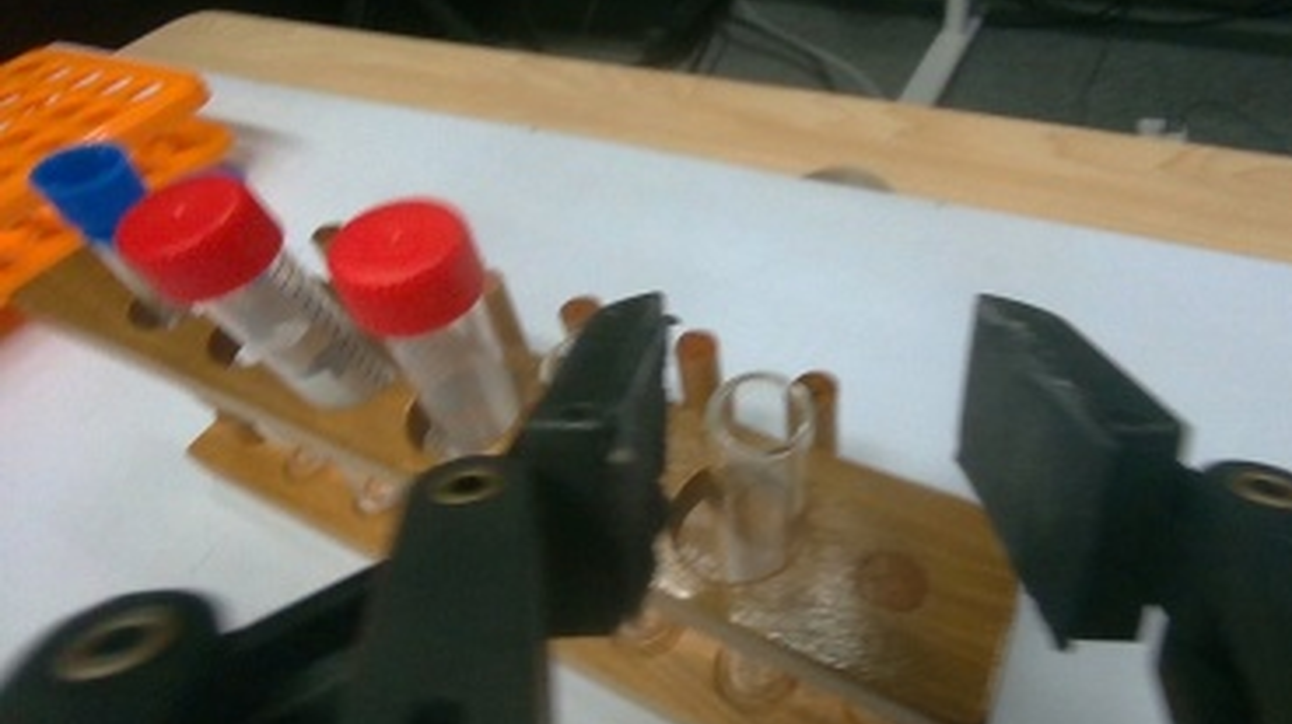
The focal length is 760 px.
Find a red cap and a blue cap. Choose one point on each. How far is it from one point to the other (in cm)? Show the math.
Red cap: at (197, 239), depth ≈ 11.6 cm
Blue cap: at (89, 183), depth ≈ 14.6 cm
Offset in the image plane ≈ 4.5 cm
Depth offset = 14.6 - 11.6 = 3.0 cm
Distance = √(offset in the image plane² + depth offset²) = √(4.5² + 3.0²) = 5.4 cm
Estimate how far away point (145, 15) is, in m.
1.153
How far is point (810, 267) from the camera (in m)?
0.288
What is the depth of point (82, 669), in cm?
4.9
